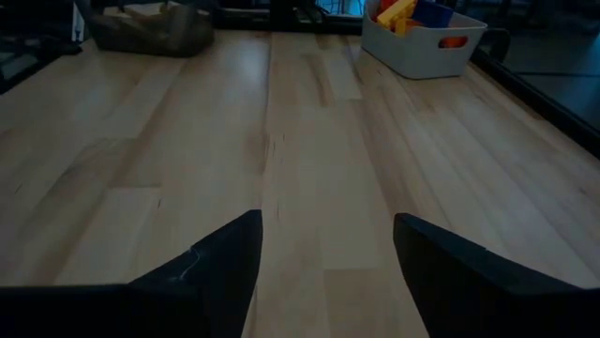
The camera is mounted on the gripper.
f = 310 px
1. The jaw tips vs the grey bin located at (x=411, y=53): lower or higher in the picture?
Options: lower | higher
lower
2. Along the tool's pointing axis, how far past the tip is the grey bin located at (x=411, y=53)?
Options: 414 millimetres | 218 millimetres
414 millimetres
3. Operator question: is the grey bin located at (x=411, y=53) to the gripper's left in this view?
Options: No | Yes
No
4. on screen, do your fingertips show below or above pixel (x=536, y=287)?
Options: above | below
above
